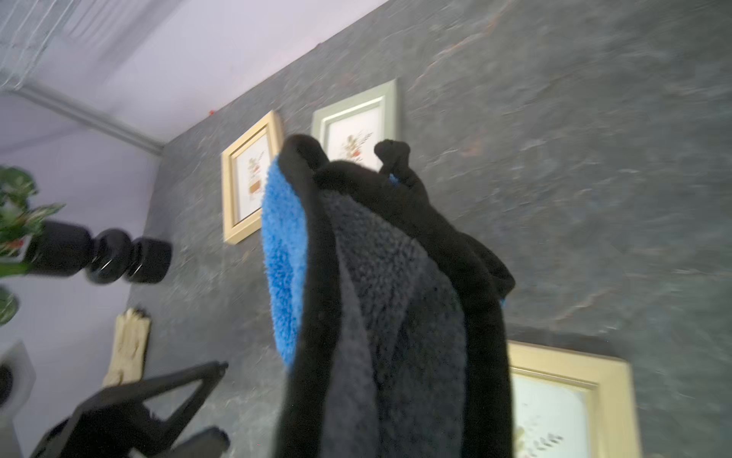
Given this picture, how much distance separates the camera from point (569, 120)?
25.8 centimetres

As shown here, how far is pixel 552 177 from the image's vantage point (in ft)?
0.826

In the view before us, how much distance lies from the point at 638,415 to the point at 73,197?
1005 millimetres

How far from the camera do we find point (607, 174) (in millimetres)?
232

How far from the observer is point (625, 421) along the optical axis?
18.0 cm

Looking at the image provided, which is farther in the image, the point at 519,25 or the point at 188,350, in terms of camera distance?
the point at 188,350

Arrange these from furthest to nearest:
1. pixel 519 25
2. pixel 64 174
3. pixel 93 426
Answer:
pixel 64 174, pixel 519 25, pixel 93 426

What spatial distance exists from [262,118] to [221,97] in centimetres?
22.0

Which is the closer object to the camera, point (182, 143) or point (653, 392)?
point (653, 392)

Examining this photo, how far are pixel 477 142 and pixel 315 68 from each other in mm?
343

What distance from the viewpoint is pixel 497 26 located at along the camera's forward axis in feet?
1.065

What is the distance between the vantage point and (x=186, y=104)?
2.102 feet

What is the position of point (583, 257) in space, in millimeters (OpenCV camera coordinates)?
(191, 26, 225)

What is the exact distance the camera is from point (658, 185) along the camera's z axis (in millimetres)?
214

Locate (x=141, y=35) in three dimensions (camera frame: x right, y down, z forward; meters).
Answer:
(-0.437, -0.344, 0.497)

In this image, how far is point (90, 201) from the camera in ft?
2.062

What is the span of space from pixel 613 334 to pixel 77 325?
2.999 ft

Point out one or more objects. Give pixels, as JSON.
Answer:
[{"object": "cloth", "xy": [380, 297]}]
